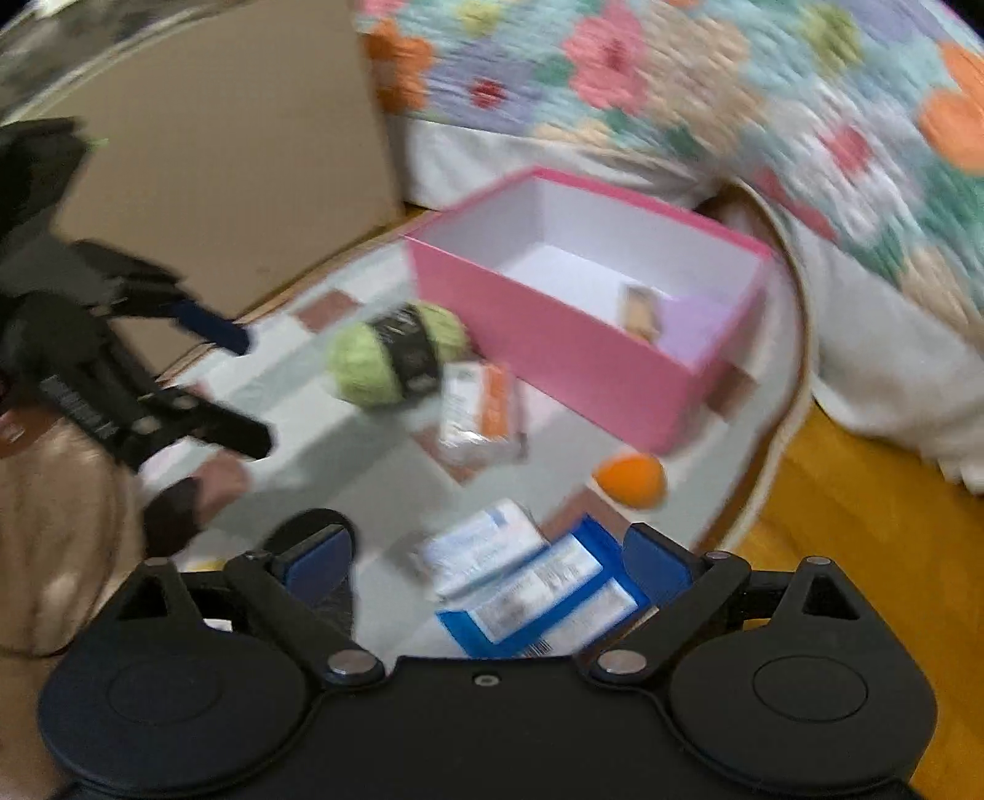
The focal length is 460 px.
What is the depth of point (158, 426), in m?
0.133
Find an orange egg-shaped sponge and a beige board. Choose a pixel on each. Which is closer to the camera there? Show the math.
Orange egg-shaped sponge: at (633, 479), depth ≈ 30.7 cm
Beige board: at (244, 159), depth ≈ 41.4 cm
Compare the depths: 30.7 < 41.4
Closer to the camera: orange egg-shaped sponge
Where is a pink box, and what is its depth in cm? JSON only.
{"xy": [534, 262], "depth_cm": 52.1}
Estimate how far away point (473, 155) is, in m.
0.555
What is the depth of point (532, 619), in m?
0.265
